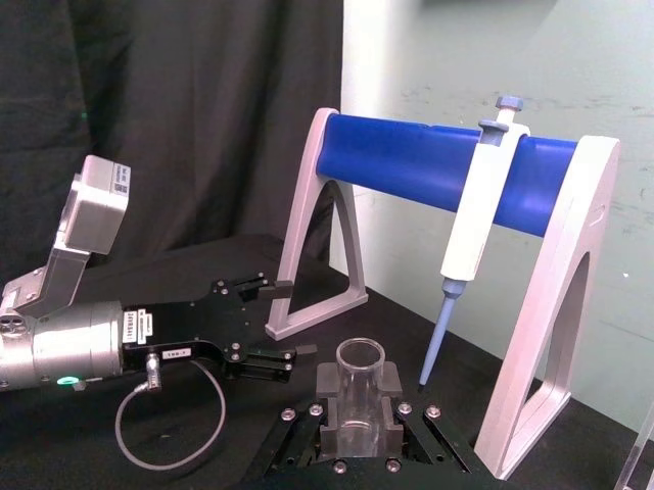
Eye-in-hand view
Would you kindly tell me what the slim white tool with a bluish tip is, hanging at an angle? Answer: It is a laboratory pipette.
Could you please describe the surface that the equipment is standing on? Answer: The equipment is standing on a dark, black surface.
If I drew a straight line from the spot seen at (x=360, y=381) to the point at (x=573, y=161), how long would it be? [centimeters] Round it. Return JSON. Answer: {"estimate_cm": 23}
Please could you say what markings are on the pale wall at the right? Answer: The pale wall has faint scuffs and scratch marks on it.
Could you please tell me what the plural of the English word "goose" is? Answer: Geese
